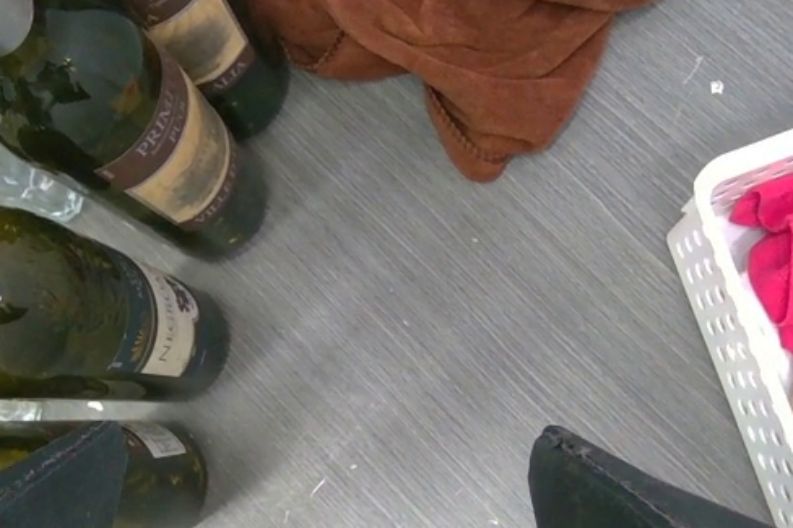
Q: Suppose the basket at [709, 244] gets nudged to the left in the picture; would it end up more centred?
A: yes
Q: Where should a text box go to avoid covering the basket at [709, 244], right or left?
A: left
